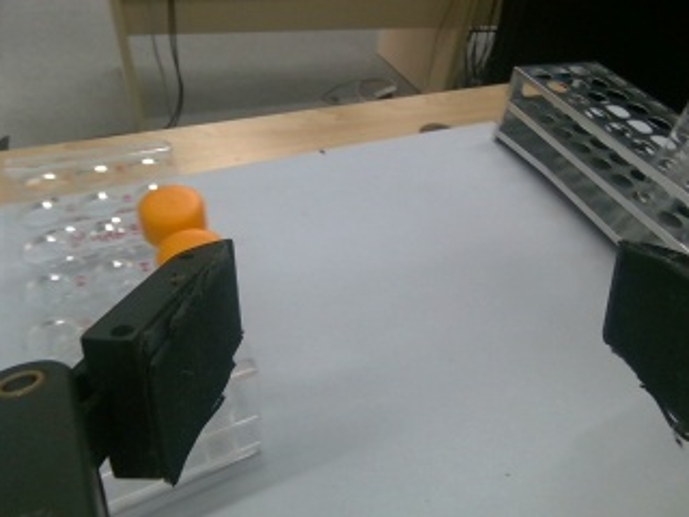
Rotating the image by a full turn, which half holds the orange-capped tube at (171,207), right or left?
left
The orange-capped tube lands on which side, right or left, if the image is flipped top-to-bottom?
left
